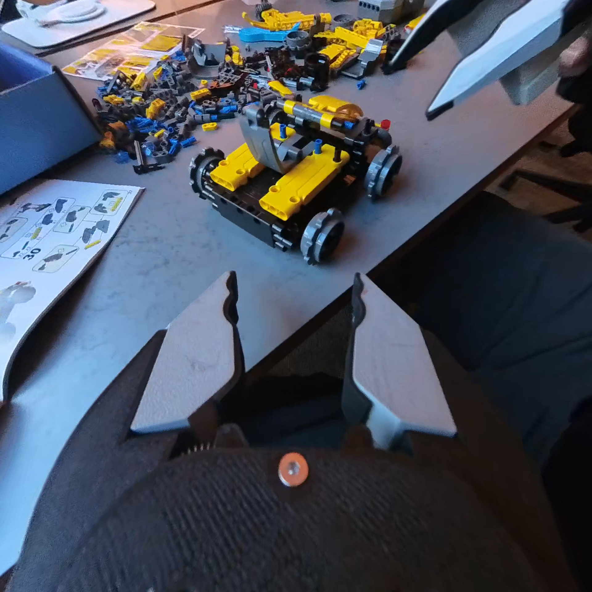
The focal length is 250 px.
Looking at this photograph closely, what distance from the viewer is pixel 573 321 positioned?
0.254 meters

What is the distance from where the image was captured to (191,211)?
21.3 cm

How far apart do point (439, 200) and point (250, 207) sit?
0.156 m

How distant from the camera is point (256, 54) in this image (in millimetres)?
329

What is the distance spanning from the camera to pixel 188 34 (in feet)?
1.281

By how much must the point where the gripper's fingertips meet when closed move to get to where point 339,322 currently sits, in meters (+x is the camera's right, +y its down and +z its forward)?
(0.156, 0.109, 0.727)

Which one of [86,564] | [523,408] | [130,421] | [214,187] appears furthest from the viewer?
[523,408]

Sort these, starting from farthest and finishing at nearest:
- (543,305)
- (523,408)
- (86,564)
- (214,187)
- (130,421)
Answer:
(543,305), (523,408), (214,187), (130,421), (86,564)

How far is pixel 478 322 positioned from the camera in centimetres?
30.0

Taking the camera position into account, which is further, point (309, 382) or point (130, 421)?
point (309, 382)

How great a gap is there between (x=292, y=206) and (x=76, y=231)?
0.606 ft

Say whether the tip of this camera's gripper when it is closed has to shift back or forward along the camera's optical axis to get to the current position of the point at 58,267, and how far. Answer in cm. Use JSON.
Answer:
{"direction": "forward", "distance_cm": 3.0}

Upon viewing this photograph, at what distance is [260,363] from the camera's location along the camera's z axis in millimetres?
153

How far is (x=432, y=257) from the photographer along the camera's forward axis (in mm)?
346

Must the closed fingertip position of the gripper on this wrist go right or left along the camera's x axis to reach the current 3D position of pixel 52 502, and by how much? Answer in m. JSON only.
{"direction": "left", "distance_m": 0.047}

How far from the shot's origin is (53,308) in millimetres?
174

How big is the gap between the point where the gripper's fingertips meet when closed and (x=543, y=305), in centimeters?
29.9

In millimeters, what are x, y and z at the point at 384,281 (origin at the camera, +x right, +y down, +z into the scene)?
(127, -20, 357)

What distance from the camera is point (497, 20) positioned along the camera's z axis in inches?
6.77

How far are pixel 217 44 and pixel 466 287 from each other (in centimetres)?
48.1

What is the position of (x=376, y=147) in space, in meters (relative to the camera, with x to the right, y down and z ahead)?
(0.065, -0.119, 0.200)

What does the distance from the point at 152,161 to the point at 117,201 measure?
5.9 centimetres

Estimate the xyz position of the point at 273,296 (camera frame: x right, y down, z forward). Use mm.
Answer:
(-16, 0, 172)

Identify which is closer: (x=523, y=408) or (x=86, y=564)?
(x=86, y=564)

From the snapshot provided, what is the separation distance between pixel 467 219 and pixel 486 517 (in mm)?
377

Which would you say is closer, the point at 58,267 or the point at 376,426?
the point at 376,426

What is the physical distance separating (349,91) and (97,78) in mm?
335
